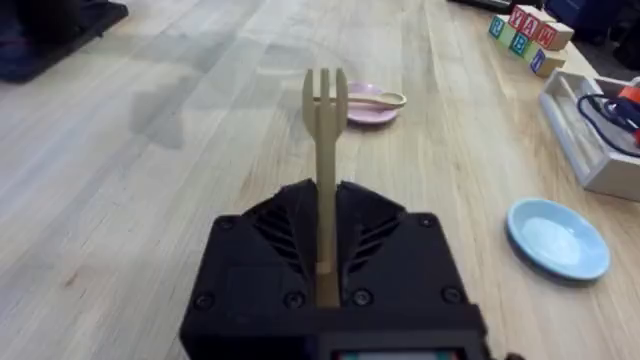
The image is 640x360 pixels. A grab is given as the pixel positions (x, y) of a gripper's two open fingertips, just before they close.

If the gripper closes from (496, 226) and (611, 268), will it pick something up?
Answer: Yes

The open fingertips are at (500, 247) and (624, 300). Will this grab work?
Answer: No

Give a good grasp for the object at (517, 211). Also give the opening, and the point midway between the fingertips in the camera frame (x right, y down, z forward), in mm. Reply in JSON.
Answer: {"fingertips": [[502, 206], [606, 282]], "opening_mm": 90, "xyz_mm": [185, 55, 298]}

